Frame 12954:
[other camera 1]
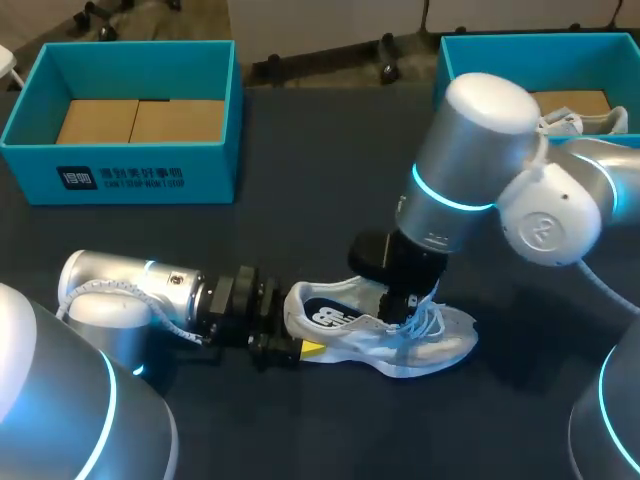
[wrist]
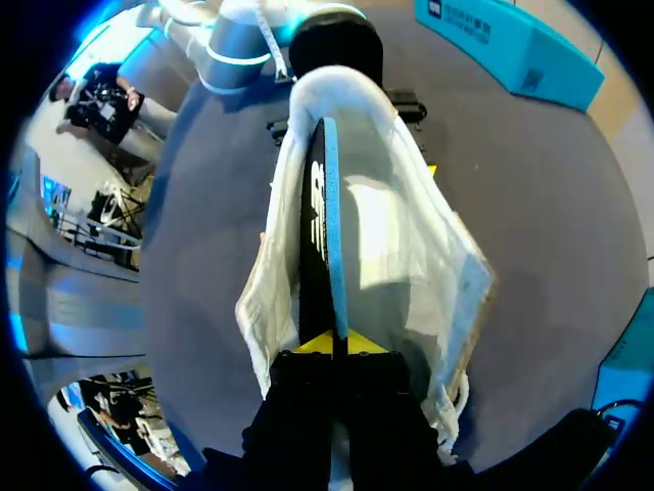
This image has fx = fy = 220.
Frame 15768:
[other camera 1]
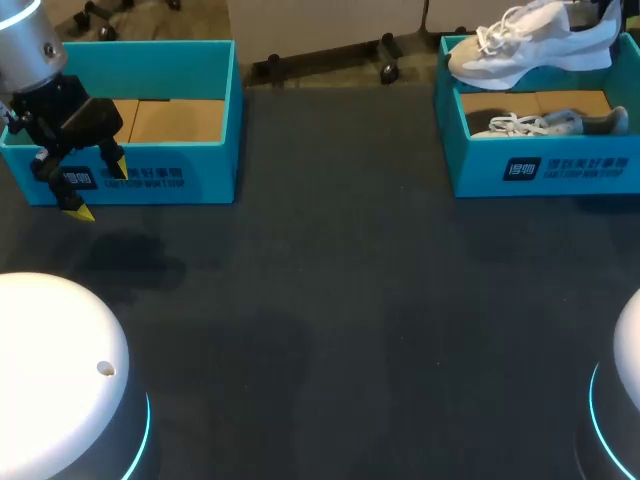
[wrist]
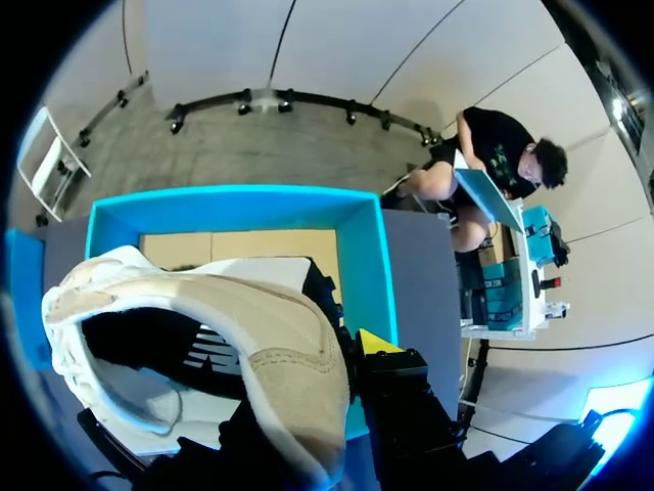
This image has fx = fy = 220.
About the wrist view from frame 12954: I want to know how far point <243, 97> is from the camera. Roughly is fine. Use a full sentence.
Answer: The range from the camera to point <243, 97> is 11 inches.
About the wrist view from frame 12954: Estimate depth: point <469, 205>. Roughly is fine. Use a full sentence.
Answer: The distance from the camera to point <469, 205> is 7 inches.
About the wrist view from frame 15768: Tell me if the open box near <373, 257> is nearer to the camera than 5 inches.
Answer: No.
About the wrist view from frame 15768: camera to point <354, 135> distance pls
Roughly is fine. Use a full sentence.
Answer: Measured from the camera, point <354, 135> is 58 inches away.
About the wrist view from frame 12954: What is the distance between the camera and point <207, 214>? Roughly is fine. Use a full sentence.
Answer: Point <207, 214> lies at roughly 9 inches from the camera.
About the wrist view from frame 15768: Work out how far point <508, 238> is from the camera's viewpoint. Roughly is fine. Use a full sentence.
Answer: Point <508, 238> has a depth from the camera of 42 inches.
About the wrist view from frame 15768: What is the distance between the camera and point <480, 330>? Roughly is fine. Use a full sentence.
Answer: Along the camera's viewing axis, point <480, 330> is 43 inches out.
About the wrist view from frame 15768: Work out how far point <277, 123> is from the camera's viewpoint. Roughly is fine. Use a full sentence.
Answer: The distance between the lens and point <277, 123> is 49 inches.
